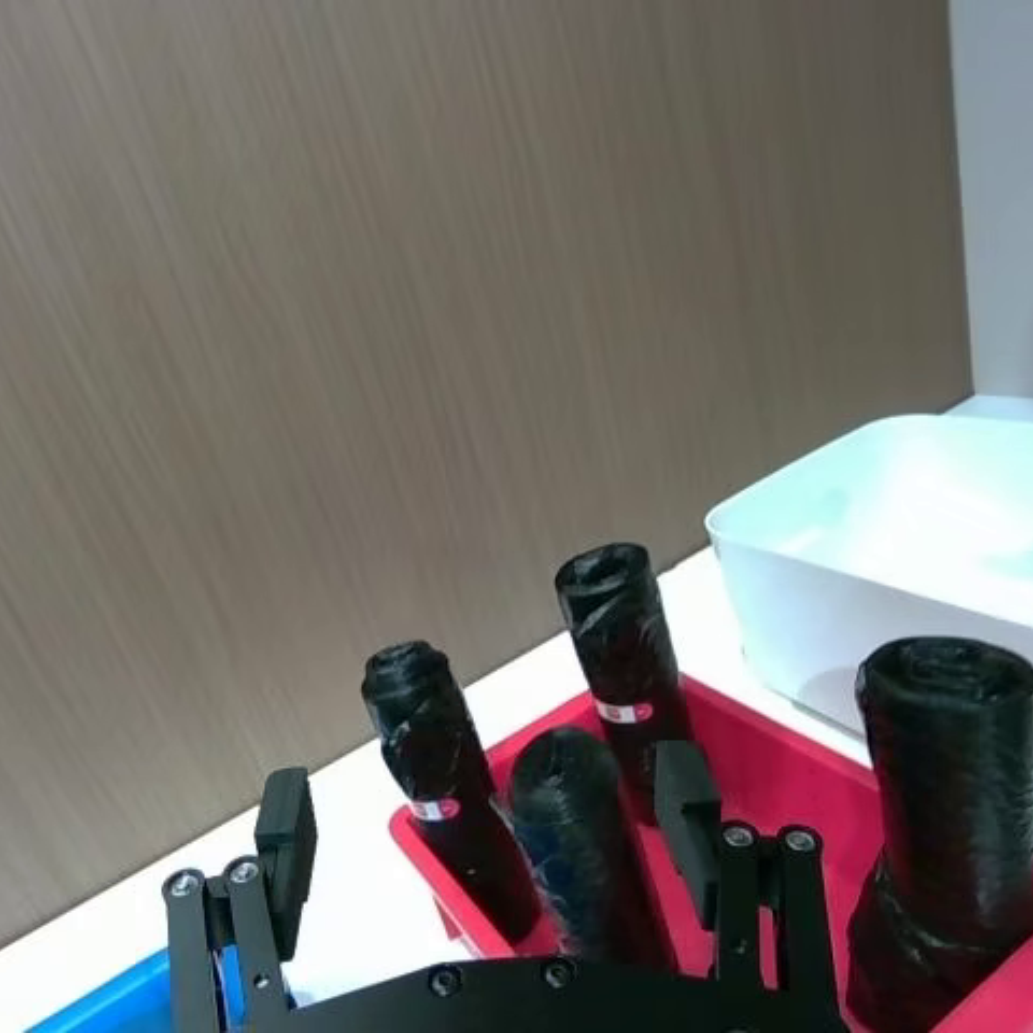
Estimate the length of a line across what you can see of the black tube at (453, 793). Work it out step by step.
Physical span: about 3.7 cm
Edges: (414, 808), (491, 780)
Span in the image = sqrt((491 - 414)^2 + (808 - 780)^2) = 82 px
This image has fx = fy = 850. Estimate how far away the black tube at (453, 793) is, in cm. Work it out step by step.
Distance from the camera = focal length * physical span / span in the image = 850 * 3.7 / 82 = 38.4 cm
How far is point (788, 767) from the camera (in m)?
0.393
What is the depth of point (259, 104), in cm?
50.1
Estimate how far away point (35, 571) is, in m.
0.493
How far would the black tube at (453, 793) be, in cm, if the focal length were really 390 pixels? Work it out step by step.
Distance from the camera = focal length * physical span / span in the image = 390 * 3.7 / 82 = 17.6 cm
